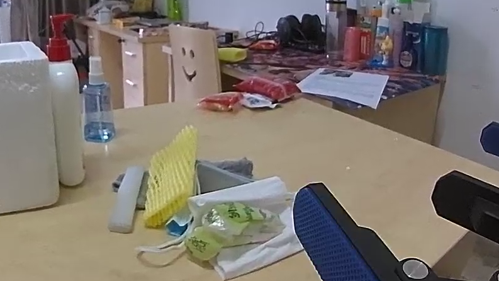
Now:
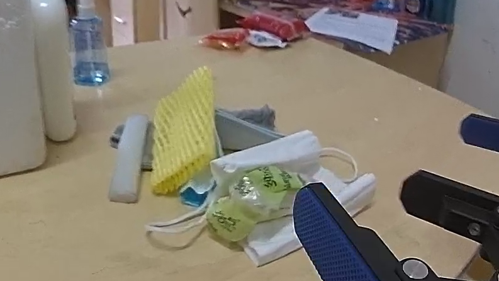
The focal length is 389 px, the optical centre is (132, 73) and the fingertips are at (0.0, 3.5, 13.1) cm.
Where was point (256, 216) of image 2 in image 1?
[222, 240]
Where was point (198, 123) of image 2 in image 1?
[182, 171]
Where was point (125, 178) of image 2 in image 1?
[122, 214]
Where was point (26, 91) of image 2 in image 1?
[44, 144]
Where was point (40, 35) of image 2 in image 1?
[56, 99]
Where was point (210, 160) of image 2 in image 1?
[188, 198]
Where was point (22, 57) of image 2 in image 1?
[42, 116]
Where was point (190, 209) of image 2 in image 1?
[173, 238]
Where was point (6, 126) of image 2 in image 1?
[25, 172]
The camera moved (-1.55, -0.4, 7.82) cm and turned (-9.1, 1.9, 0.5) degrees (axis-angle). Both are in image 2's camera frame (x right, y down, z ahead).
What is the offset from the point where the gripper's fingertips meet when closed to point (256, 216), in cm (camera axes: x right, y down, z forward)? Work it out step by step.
In image 1: (222, 240)
Lens distortion: noticeable, but triangulation still works here
Without the rotation = (222, 240) rotated by (9.1, -1.9, -0.5) degrees = (205, 169)
Disparity in x = 205 − 256 = -51 px
Pixels from centre = 205 − 132 = 73 px
Depth = (focal length × move right − pixels from centre × move ahead) ÷ disparity = (389 × (-1.55) − 73 × 7.82) ÷ (-51) = (-602.95 − 570.86) ÷ (-51) = -1173.81 ÷ (-51) = 23.0 cm
Right of the camera ≈ 8.0 cm
Down from the camera ≈ 9.2 cm
Offset = (right, down, depth) − fingertips = (8.0, 9.2, 23.0) − (0.0, 3.5, 13.1) = (8.0, 5.7, 9.9) cm
Between the fingers? no
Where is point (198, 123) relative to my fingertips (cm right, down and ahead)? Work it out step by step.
In image 1: (182, 171)
Lens distortion: small
Without the rotation = (182, 171) rotated by (9.1, -1.9, -0.5) degrees = (168, 107)
Disparity in x = 168 − 198 = -30 px
Pixels from centre = 168 − 132 = 36 px
Depth = (focal length × move right − pixels from centre × move ahead) ÷ disparity = (389 × (-1.55) − 36 × 7.82) ÷ (-30) = (-602.95 − 281.52) ÷ (-30) = -884.47 ÷ (-30) = 29.5 cm
Right of the camera = (x − centre x) × depth ÷ focal length = (198 − 132) × 29.5 ÷ 389 = 5.0 cm
Down from the camera = (y − centre y) × depth ÷ focal length = (123 − 73) × 29.5 ÷ 389 = 3.8 cm
Offset = (right, down, depth) − fingertips = (5.0, 3.8, 29.5) − (0.0, 3.5, 13.1) = (5.0, 0.3, 16.4) cm
Between the fingers? no
